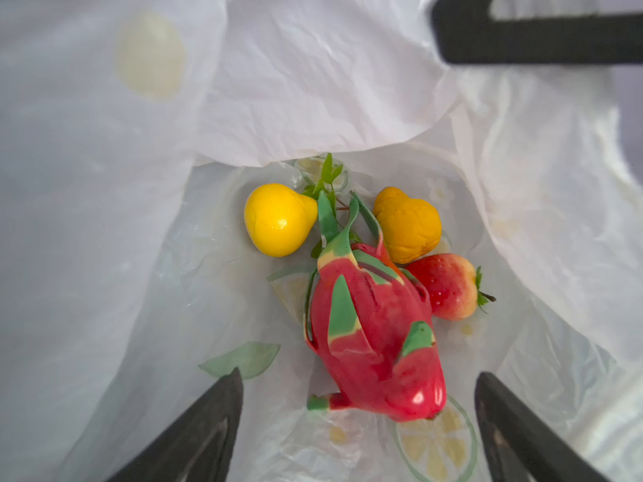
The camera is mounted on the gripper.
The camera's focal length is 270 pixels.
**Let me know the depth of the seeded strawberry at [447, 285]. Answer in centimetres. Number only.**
23.3

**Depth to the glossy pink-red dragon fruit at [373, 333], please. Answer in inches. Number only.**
6.3

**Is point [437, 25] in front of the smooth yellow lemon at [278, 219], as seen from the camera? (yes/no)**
yes

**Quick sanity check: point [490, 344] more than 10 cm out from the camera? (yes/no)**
yes

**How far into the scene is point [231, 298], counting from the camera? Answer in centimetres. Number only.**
24.4

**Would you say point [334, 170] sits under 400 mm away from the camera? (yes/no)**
yes

